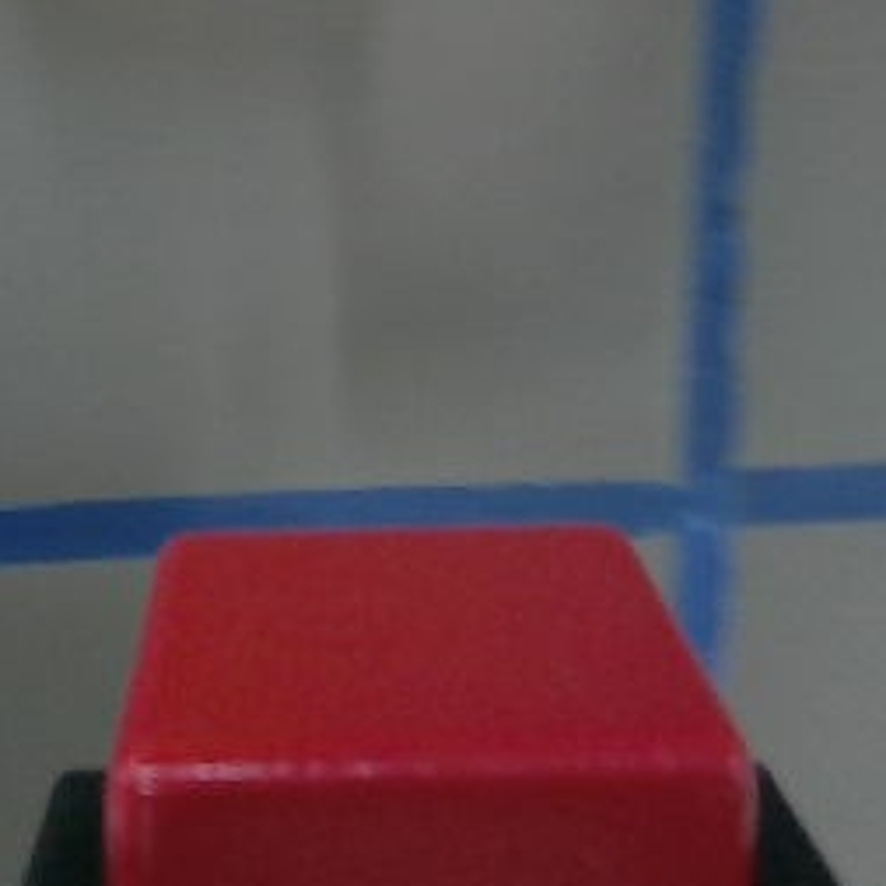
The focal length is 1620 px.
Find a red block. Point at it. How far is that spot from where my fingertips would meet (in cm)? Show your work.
Where the fingertips would meet: pixel (404, 855), depth ≈ 16.0 cm
Red block: pixel (428, 800), depth ≈ 12.9 cm
Forward = object depth - fingertip depth = 12.9 - 16.0 = -3.1 cm
Right of the fingertips ≈ 0.0 cm
Down from the fingertips ≈ -1.5 cm
Straight-line distance = √(forward² + right² + down²) = √((-3.1)² + 0.0² + (-1.5)²) = 3.4 cm
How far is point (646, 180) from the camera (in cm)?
26.2
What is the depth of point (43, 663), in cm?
25.9
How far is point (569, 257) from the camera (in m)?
0.262
